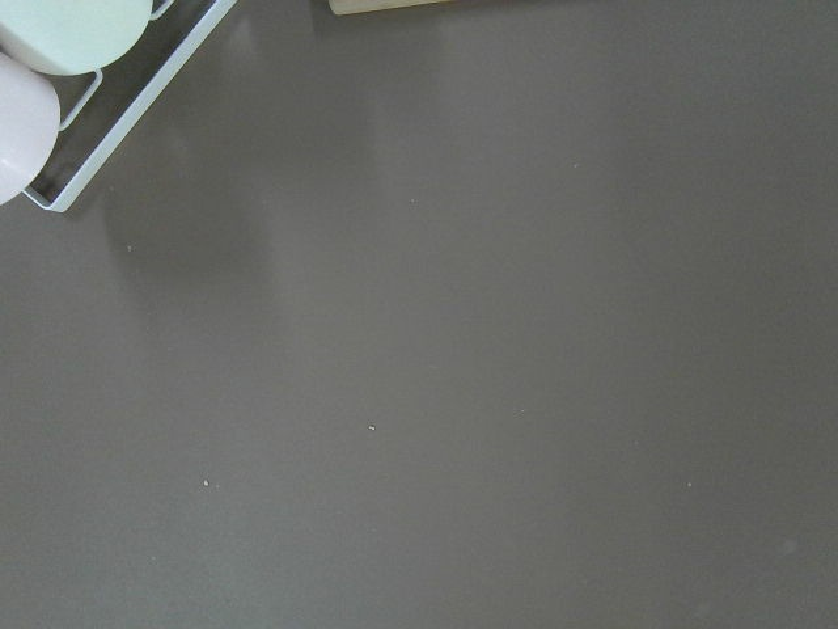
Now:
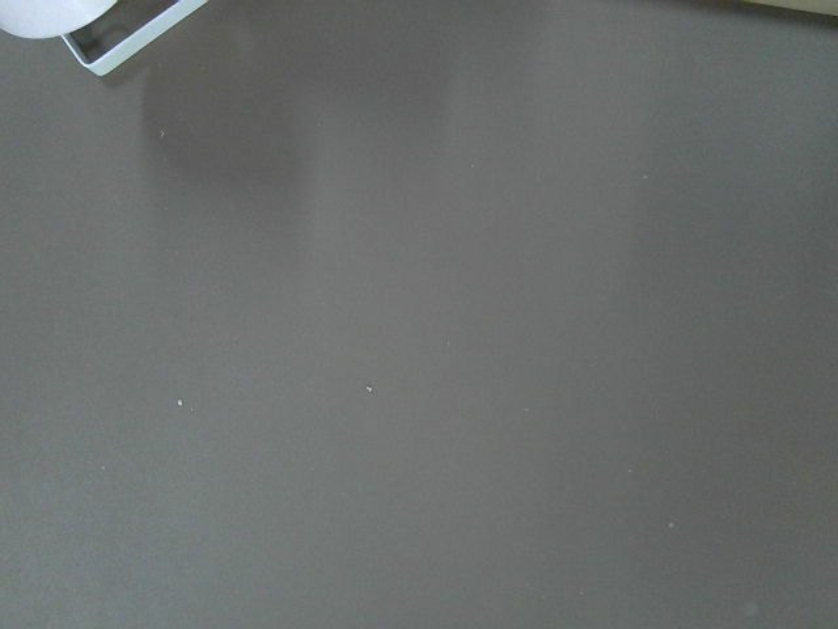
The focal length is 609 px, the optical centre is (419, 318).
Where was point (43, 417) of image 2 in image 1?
[91, 525]
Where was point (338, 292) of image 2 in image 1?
[320, 347]
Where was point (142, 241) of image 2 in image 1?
[136, 347]
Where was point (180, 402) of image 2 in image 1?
[205, 483]
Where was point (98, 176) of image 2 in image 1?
[84, 300]
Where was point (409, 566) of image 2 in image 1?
[451, 583]
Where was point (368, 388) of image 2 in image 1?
[371, 427]
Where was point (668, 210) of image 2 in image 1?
[604, 190]
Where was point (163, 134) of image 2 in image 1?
[129, 248]
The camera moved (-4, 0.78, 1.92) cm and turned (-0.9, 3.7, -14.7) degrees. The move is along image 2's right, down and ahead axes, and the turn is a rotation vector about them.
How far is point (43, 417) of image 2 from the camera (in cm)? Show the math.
In image 1: (91, 525)
Lens distortion: small
With the camera's turn undone = (91, 525) rotated by (0.9, -3.7, 14.7) degrees = (-3, 424)
Disparity in x = -3 - 43 = -46 px
Pixels from centre = -3 - 419 = -422 px
Depth = (focal length * move right - pixels from centre * move ahead) / disparity = (609 * (-4) - (-422) * 1.92) / (-46) = (-2436 - (-810.24)) / (-46) = -1625.76 / (-46) = 35.3 cm
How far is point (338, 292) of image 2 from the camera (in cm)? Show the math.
In image 1: (320, 347)
Lens distortion: small
With the camera's turn undone = (320, 347) rotated by (0.9, -3.7, 14.7) degrees = (277, 306)
Disparity in x = 277 - 338 = -61 px
Pixels from centre = 277 - 419 = -142 px
Depth = (focal length * move right - pixels from centre * move ahead) / disparity = (609 * (-4) - (-142) * 1.92) / (-61) = (-2436 - (-272.64)) / (-61) = -2163.36 / (-61) = 35.5 cm
